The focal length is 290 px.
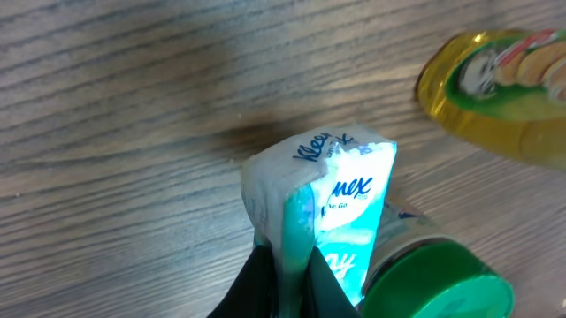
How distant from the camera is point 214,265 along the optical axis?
0.586 feet

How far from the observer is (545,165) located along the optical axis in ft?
0.39

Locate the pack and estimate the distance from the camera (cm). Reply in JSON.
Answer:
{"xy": [327, 191], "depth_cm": 7.8}

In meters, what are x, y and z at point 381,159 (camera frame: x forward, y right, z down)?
(0.088, 0.030, 0.000)

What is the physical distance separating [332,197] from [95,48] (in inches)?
4.52

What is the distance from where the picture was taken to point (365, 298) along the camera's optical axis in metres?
0.13

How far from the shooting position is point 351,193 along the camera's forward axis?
87 millimetres

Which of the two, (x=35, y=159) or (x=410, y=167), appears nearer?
(x=35, y=159)

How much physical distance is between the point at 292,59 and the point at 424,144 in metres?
0.11

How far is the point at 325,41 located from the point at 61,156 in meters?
0.14

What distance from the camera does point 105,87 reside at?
0.411 ft

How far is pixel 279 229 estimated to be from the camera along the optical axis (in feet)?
0.25

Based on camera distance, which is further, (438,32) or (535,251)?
(535,251)

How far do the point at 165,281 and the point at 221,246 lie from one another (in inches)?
1.54

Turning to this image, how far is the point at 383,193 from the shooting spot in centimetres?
9.4

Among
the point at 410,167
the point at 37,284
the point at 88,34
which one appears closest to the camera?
the point at 88,34

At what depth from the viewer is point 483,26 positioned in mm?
169

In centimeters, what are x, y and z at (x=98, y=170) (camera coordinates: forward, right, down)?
(13.8, -8.9, 0.5)
